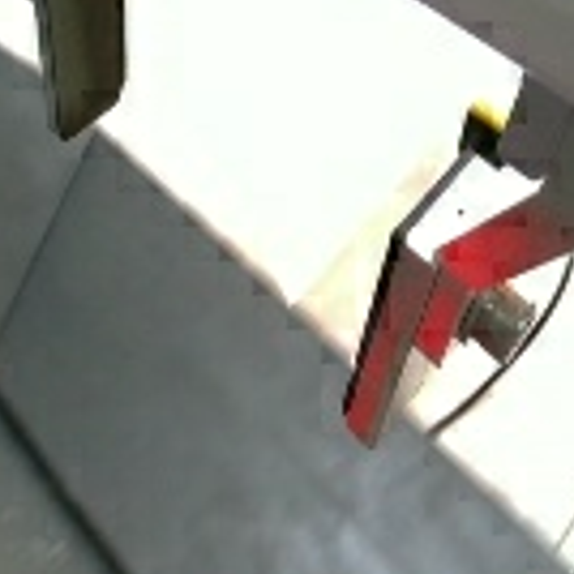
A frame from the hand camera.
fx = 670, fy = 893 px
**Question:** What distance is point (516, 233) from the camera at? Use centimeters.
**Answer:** 10.1 centimeters

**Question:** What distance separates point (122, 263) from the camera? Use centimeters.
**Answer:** 53.0 centimeters

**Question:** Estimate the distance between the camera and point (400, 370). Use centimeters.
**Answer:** 11.7 centimeters

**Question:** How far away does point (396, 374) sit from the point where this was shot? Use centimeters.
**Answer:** 11.8 centimeters

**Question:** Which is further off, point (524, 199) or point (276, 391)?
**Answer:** point (276, 391)

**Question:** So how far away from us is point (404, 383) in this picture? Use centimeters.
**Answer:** 11.9 centimeters

